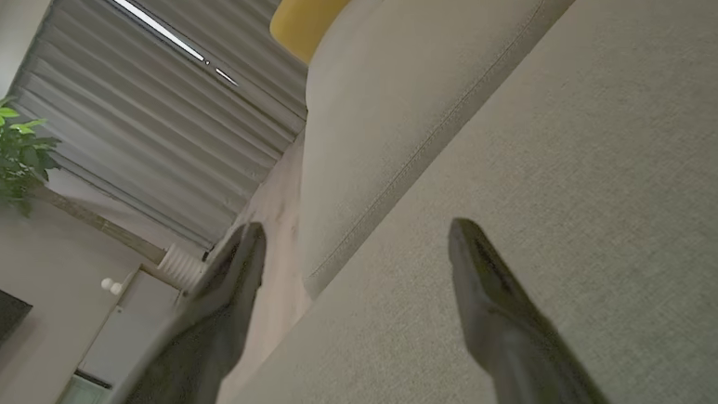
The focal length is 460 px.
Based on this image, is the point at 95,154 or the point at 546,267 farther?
the point at 95,154

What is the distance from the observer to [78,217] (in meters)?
3.24

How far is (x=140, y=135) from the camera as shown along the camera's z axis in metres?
3.75

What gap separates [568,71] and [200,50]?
364.1 cm

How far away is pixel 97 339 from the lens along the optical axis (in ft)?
7.94

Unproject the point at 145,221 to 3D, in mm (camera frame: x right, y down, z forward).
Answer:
(-1894, 174, 4026)

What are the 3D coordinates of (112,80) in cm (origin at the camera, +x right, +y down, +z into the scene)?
(-194.4, -96.2, 356.2)

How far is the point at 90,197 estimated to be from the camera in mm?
3759

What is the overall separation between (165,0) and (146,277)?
203.0 centimetres

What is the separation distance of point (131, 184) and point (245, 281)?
4.29 m

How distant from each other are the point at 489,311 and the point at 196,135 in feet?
13.12

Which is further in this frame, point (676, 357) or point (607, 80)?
point (607, 80)

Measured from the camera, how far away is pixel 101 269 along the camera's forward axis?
3247 millimetres

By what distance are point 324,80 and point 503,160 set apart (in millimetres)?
1259

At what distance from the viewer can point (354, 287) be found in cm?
41.0

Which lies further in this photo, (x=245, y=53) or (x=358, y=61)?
(x=245, y=53)

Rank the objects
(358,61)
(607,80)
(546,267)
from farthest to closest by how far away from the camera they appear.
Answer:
(358,61) > (607,80) > (546,267)

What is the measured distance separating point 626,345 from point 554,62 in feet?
0.81

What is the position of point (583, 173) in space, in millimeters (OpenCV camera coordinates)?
(122, -16, 250)

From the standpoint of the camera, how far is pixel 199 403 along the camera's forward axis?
2.86 inches

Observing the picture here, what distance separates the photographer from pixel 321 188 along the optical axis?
779 mm

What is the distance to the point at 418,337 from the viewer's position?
0.28 meters

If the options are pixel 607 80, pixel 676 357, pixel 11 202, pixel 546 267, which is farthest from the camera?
pixel 11 202
